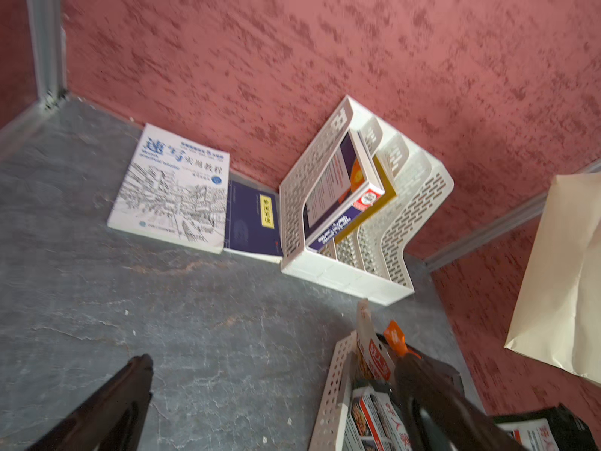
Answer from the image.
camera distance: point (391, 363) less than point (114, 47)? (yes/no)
Yes.
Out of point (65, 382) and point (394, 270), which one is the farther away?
Point (394, 270) is farther.
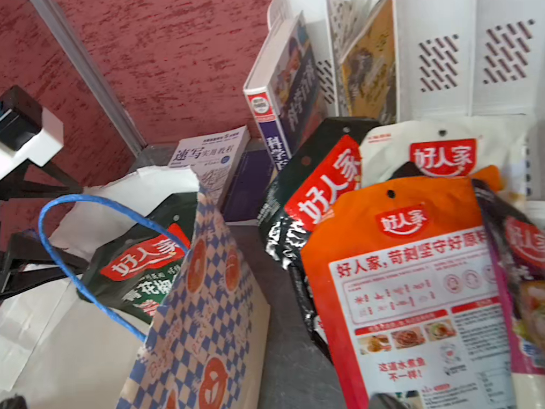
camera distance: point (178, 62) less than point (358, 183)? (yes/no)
No.
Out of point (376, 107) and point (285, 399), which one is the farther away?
Point (376, 107) is farther.
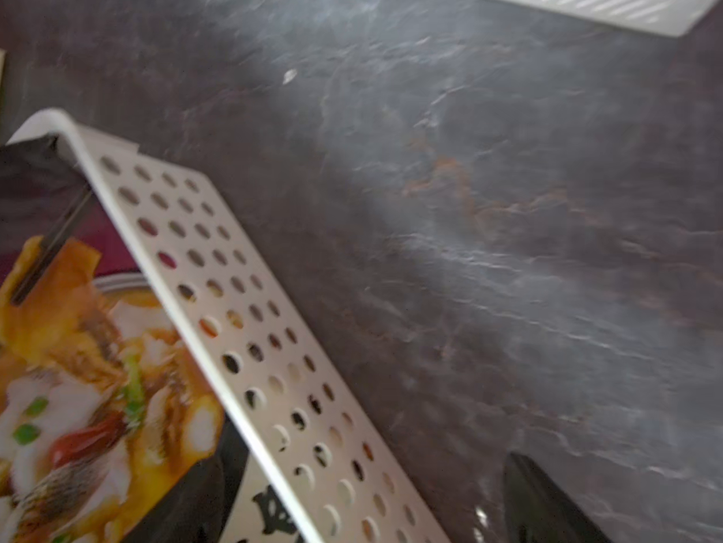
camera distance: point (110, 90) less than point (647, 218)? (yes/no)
No.
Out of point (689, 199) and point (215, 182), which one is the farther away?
Point (215, 182) is farther.
